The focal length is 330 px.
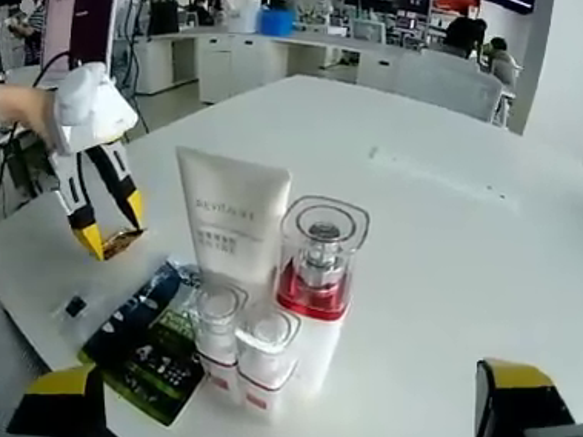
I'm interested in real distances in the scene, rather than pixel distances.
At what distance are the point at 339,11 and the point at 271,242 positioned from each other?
5.640 metres

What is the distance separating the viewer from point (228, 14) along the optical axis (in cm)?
258.7

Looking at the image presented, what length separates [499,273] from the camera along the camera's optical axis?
0.353m

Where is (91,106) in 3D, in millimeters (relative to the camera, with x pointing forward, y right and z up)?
(223, -166, 94)

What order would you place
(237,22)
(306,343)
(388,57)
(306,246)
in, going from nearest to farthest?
(306,246) < (306,343) < (388,57) < (237,22)

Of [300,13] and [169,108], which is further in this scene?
[300,13]

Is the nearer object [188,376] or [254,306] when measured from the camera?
[254,306]

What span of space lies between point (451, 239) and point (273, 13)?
9.179 feet

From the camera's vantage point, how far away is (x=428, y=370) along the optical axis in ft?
0.817

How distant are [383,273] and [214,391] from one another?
217 millimetres

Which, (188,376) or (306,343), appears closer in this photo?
(306,343)

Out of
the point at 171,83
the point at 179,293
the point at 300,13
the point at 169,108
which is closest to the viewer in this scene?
the point at 179,293

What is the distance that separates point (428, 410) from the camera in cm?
21.7

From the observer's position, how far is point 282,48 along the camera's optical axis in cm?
269.0

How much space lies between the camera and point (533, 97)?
1843 millimetres

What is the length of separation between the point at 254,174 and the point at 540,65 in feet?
8.835

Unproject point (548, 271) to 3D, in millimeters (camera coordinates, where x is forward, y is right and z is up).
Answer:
(357, 371, -75)

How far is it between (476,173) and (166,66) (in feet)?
11.842

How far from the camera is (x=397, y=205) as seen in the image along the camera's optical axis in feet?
1.512

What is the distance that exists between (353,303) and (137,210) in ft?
0.868

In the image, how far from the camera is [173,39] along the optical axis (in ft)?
9.490

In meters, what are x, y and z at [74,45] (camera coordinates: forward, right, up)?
(0.505, -0.460, 0.371)

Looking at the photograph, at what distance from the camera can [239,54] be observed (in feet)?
8.633
